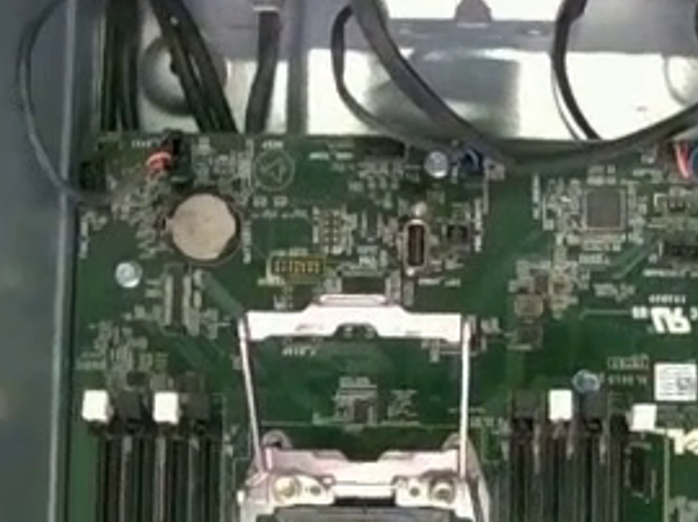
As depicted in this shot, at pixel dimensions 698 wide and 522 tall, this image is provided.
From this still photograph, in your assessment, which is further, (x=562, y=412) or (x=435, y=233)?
(x=435, y=233)

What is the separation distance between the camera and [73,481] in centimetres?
31.7

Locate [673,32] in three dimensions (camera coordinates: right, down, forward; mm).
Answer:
(106, -75, 330)

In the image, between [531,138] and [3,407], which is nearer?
[3,407]

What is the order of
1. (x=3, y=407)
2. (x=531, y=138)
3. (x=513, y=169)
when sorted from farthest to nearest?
1. (x=531, y=138)
2. (x=513, y=169)
3. (x=3, y=407)

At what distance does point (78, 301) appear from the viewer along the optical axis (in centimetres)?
32.4

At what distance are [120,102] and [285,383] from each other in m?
0.11

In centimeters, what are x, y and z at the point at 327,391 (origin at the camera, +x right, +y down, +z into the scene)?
(-0.6, 4.0, 31.4)

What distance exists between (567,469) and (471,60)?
0.442 ft

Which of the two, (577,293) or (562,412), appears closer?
(562,412)

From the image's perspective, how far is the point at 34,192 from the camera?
30.1 centimetres

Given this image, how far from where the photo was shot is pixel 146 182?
32.6cm

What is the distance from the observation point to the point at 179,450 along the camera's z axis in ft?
1.03

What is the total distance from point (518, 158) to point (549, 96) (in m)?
0.04

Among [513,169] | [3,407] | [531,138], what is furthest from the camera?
[531,138]

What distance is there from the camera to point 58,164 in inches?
12.47

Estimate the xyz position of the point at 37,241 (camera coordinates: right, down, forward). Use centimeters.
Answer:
(-8.8, -0.5, 30.4)

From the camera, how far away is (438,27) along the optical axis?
0.25 metres

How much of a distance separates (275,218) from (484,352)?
0.08m

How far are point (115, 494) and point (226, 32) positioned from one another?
0.499ft

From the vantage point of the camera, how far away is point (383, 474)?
11.99 inches

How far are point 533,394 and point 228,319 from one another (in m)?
0.10

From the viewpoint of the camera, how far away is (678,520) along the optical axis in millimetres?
301
